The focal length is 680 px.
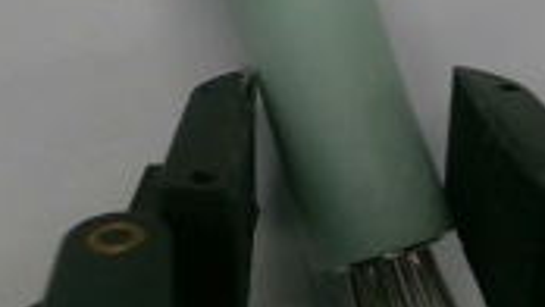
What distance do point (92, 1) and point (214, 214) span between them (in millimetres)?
66

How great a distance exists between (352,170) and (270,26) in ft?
0.072

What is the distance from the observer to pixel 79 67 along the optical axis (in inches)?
4.83

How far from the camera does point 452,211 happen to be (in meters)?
0.095

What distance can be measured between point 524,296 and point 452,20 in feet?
0.207

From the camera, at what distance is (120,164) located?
0.122 metres

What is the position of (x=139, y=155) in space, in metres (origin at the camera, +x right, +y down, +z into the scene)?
(-0.024, 0.000, 0.122)

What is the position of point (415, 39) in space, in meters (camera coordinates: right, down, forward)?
(0.026, -0.021, 0.125)

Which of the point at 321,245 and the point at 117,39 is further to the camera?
the point at 117,39

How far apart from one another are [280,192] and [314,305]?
1.07 inches

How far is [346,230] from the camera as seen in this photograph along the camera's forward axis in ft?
0.290

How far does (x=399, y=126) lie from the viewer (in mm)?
89

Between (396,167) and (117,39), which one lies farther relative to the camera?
(117,39)

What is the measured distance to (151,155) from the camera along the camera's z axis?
122 millimetres

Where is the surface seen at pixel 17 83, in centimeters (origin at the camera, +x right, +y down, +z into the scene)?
(-4.6, -1.3, 12.2)

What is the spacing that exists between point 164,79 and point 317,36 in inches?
1.71

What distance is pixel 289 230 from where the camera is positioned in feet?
0.361

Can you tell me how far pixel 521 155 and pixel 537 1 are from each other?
62mm

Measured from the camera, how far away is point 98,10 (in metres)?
0.123

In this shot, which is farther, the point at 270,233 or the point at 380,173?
the point at 270,233

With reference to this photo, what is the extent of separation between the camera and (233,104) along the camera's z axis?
0.089 m
